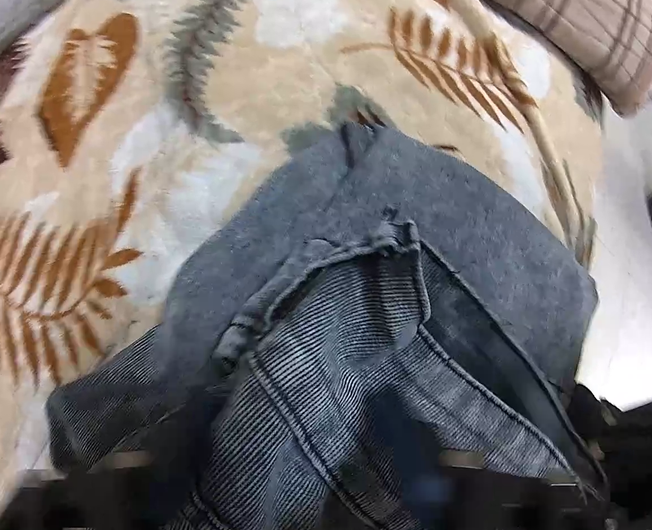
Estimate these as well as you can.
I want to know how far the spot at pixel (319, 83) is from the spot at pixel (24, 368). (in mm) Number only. 271
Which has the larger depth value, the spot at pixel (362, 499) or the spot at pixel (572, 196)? spot at pixel (572, 196)
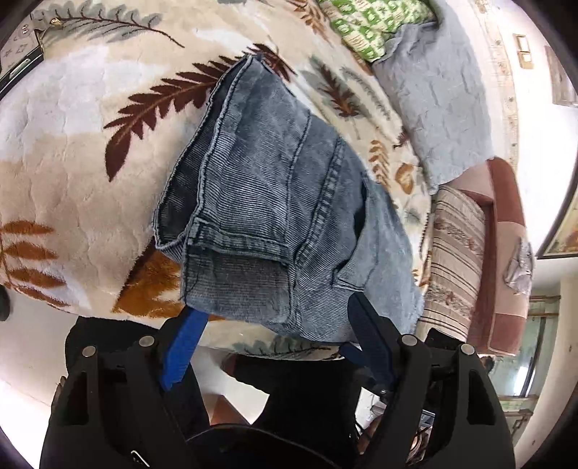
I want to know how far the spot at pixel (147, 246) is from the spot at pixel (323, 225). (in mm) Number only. 127
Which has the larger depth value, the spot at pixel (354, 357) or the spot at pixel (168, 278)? spot at pixel (354, 357)
